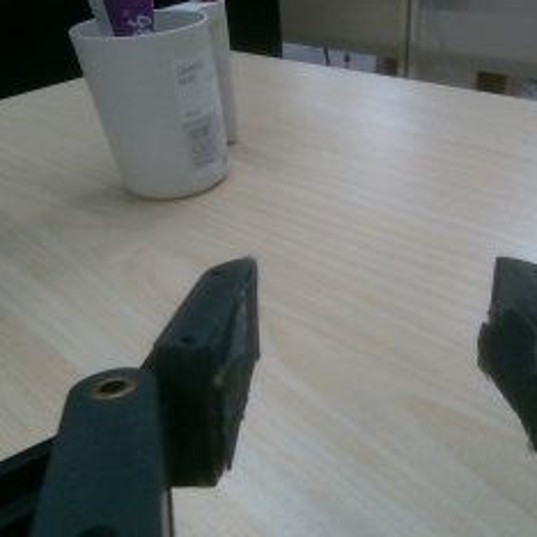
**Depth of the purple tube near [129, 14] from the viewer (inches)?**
10.9 in

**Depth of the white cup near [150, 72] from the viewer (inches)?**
10.3 in

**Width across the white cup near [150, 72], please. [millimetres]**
68 mm

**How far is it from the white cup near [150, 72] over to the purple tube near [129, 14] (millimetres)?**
44 mm

